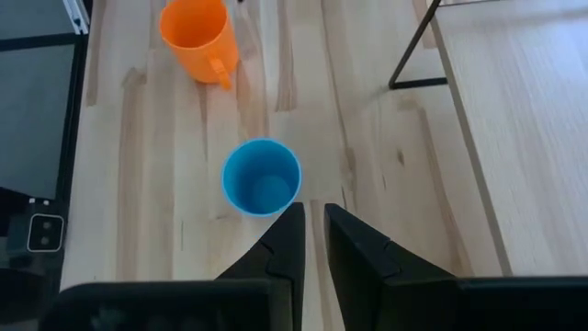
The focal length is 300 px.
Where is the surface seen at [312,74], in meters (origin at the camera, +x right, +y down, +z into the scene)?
(0.031, -0.134, 0.442)

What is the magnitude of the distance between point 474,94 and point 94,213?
45.9cm

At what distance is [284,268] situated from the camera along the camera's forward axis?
0.062 metres

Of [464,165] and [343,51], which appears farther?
[343,51]

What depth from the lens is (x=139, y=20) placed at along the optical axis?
1.562 feet

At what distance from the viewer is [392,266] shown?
0.064 metres

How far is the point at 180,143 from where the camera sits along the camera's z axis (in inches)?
16.41

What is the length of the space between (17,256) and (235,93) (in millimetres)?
323

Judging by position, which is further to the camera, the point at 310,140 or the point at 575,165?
the point at 310,140

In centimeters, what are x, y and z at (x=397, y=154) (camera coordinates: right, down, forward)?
(14.2, -1.4, 40.4)

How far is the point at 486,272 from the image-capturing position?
0.360m

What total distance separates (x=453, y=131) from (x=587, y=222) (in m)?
0.203

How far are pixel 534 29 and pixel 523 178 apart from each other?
0.488 feet

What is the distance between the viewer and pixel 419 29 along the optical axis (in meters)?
0.322

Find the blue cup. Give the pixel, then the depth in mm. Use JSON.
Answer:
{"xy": [262, 176], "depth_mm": 397}

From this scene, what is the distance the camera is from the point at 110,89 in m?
0.443

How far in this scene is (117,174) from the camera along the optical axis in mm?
406

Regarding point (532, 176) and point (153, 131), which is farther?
point (153, 131)
